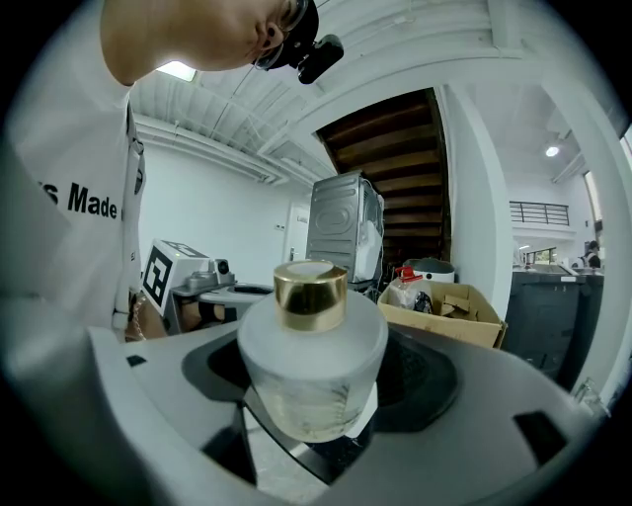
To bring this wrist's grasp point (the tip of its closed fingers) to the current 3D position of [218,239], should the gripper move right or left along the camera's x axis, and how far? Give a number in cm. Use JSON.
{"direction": "left", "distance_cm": 146.4}

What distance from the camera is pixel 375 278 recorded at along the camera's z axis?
3.953 ft

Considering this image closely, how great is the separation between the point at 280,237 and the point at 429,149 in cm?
263.6

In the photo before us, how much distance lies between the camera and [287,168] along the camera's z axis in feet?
6.792

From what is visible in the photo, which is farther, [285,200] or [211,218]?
[285,200]

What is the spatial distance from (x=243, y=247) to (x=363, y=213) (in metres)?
2.000

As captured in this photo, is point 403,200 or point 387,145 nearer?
point 387,145

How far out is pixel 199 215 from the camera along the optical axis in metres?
1.805

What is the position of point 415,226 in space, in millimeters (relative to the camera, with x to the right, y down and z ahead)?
(1517, -358, 2048)

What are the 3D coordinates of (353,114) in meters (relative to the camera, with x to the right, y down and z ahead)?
(0.403, -1.505, 1.295)

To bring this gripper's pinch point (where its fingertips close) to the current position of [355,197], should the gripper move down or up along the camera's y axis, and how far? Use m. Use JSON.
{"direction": "up", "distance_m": 0.441}

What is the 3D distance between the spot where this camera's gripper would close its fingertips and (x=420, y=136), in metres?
1.813

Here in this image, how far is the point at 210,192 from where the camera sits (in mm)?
1883

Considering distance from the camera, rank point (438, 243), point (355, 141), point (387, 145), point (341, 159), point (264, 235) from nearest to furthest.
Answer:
point (387, 145), point (355, 141), point (341, 159), point (438, 243), point (264, 235)

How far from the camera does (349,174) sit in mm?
1089

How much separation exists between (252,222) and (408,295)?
7.936 ft

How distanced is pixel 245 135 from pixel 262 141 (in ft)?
0.855

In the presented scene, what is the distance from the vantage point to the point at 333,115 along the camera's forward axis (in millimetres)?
1145

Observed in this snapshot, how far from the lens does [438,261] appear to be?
1189 millimetres

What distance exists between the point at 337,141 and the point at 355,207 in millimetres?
1118

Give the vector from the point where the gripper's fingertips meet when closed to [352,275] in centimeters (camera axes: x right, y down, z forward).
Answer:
(25.4, 12.3, 91.3)

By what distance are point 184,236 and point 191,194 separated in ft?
1.999

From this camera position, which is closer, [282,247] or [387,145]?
[387,145]

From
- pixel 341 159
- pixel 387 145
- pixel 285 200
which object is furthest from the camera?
pixel 285 200

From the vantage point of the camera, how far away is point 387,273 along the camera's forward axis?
2.413m

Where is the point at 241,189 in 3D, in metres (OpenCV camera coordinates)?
(-1.237, -1.002, 2.218)

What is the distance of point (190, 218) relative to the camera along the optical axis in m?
1.708
